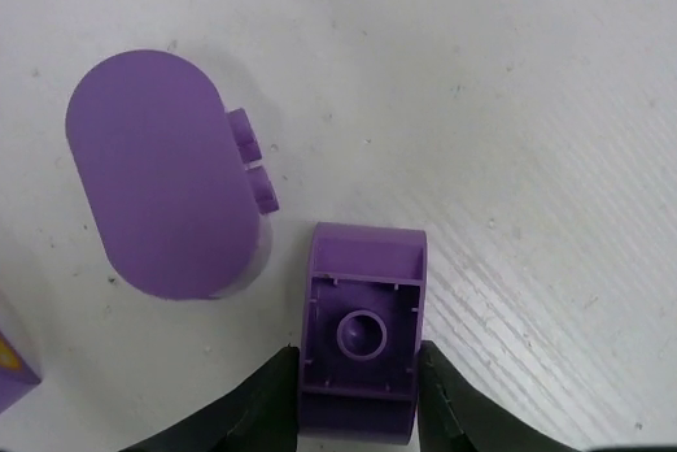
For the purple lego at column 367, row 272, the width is 1.2 in.
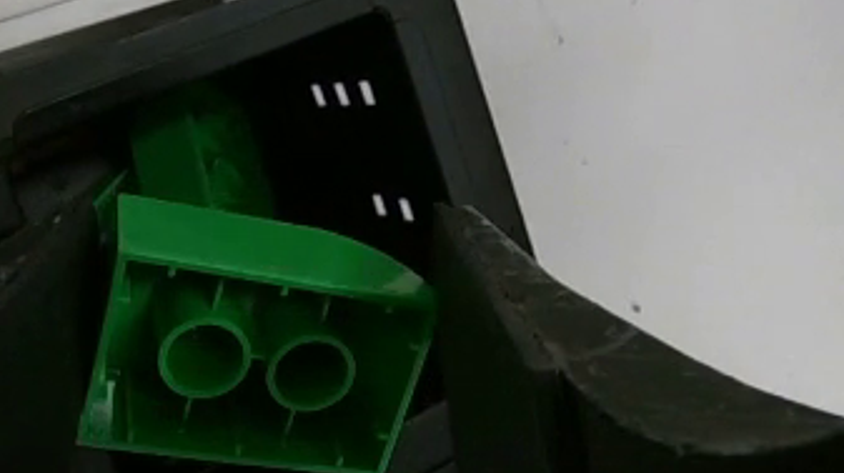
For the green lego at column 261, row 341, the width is 1.8 in.
